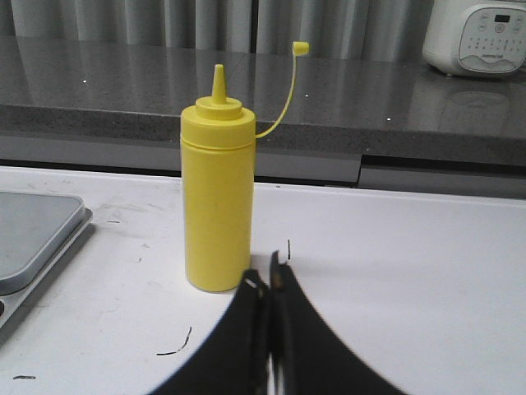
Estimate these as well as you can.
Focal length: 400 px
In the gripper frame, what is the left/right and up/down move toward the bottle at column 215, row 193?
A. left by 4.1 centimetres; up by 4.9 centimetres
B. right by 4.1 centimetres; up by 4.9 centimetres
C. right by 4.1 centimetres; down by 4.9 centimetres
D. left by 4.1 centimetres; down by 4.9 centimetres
D
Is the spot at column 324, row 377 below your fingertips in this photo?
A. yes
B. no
A
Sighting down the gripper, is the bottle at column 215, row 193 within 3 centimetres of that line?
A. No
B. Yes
A
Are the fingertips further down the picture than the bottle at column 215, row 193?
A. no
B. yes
B
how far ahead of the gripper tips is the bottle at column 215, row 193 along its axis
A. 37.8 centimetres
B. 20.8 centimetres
B
